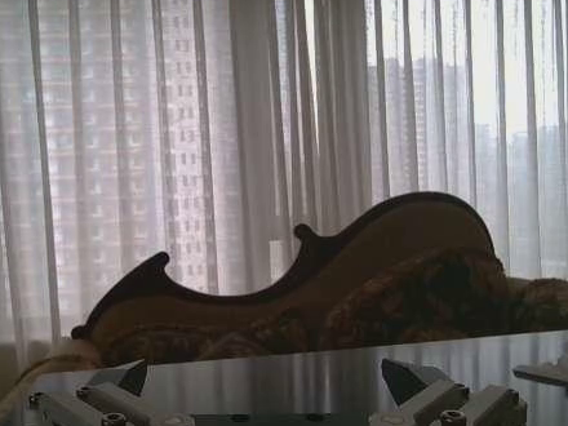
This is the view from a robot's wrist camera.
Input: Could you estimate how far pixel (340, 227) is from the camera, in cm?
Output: ~262.1 centimetres
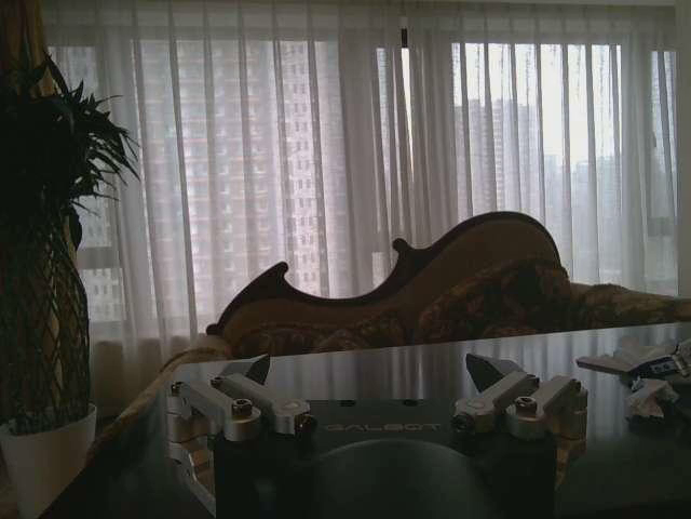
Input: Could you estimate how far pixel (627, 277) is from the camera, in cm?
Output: ~282.3 centimetres
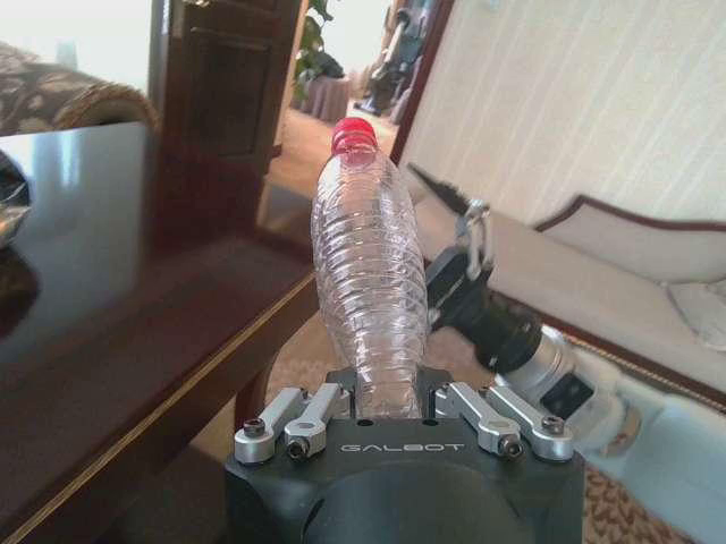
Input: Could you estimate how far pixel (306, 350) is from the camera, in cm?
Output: ~160.6 centimetres
